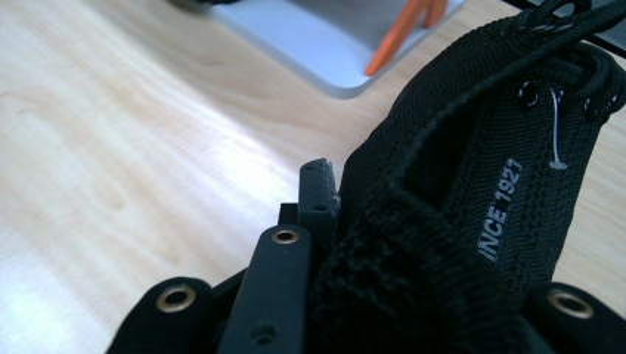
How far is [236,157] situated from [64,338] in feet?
0.424

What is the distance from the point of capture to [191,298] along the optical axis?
0.203 ft

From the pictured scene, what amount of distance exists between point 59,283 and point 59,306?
1.1cm

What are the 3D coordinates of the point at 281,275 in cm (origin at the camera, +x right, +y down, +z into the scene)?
(-0.7, 2.1, 6.7)

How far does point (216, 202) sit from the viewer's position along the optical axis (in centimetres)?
19.6

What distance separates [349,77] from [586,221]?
20.8 cm

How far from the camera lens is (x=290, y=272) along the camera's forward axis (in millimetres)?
68

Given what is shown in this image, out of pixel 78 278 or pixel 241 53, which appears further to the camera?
pixel 241 53

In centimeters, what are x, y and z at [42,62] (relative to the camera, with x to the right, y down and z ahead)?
(-20.0, -8.5, 23.6)

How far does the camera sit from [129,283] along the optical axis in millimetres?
165

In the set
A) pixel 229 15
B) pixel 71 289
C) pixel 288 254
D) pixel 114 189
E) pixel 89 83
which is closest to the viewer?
pixel 288 254

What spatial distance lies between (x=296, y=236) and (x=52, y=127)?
21.5 cm

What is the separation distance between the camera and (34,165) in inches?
7.57

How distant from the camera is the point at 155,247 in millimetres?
177

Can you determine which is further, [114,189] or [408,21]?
[408,21]

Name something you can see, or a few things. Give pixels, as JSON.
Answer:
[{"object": "shoe", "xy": [473, 199]}]

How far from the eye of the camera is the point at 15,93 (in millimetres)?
218

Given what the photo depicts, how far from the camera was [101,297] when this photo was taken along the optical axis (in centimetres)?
16.0
